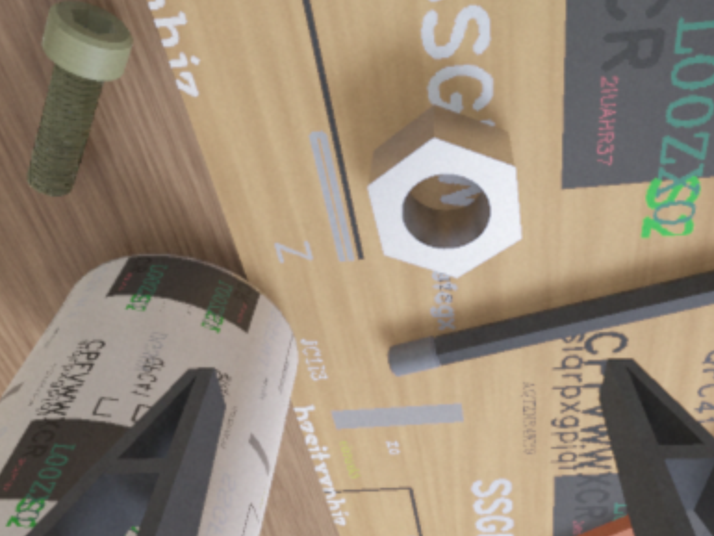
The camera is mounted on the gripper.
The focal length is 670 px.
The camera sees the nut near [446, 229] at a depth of 16.2 cm.
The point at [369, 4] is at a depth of 14.0 cm.
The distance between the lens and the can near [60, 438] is 13.4 cm.
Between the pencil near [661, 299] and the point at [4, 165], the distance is 17.0 cm.
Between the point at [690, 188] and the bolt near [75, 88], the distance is 14.2 cm.
